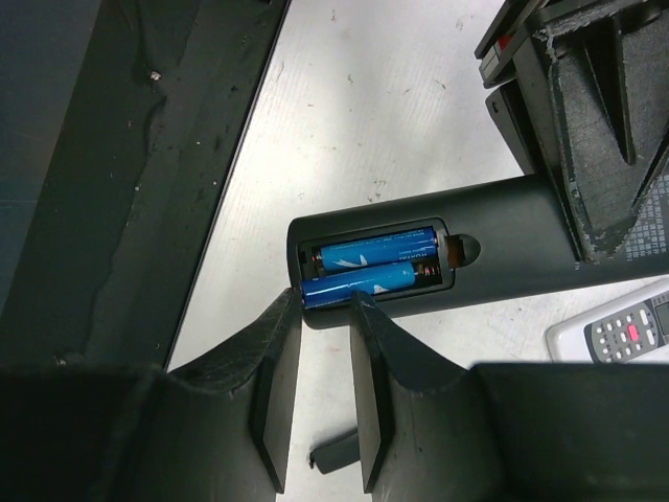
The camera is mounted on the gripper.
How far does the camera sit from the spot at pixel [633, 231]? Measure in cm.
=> 14.7 centimeters.
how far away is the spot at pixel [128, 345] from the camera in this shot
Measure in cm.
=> 33.7 centimeters.
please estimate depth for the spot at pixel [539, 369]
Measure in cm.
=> 3.4 centimeters.
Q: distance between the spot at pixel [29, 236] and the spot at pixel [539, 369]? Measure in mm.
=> 392 millimeters.
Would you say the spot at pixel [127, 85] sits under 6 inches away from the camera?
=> No.
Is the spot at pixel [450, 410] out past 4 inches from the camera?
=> No.
